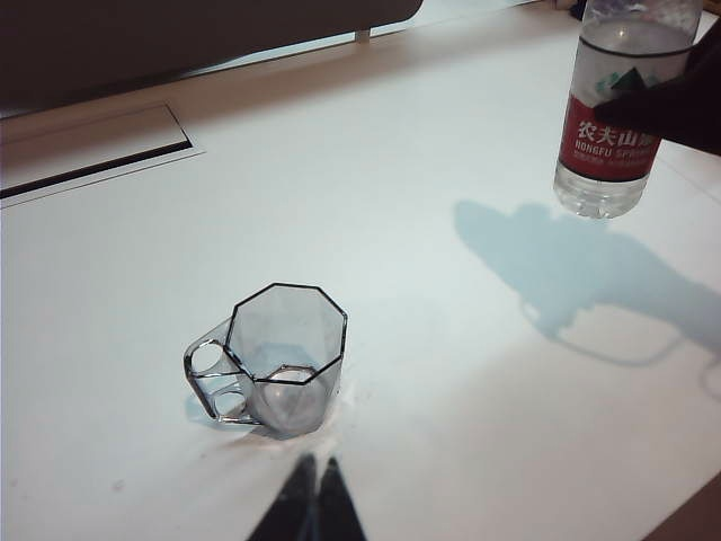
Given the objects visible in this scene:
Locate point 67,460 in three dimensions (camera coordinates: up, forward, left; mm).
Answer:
(-137, 373, 220)

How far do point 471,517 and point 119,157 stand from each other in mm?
516

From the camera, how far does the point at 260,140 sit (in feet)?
2.04

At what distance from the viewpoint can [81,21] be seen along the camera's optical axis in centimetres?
55.8

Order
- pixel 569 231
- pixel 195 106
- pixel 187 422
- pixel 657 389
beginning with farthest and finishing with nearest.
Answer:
1. pixel 195 106
2. pixel 569 231
3. pixel 657 389
4. pixel 187 422

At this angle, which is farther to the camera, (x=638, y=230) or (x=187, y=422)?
(x=638, y=230)

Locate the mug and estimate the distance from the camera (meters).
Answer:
(288, 355), 0.422 meters

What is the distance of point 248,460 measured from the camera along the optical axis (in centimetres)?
38.4

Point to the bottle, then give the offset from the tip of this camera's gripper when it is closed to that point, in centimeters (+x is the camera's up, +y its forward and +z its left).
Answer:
(612, 124), offset (13.1, 22.9, -16.2)

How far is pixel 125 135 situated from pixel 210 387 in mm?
357

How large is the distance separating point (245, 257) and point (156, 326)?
105 mm

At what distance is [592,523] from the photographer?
375mm

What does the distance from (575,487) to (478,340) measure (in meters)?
0.14

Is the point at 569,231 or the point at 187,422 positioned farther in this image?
the point at 569,231

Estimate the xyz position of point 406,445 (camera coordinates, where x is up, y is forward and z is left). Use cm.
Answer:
(-13.6, 40.1, -2.8)

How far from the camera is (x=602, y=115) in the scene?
1.065 ft

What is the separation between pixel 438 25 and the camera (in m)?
0.85

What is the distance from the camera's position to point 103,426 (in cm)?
39.1

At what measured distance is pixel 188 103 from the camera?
0.66 meters
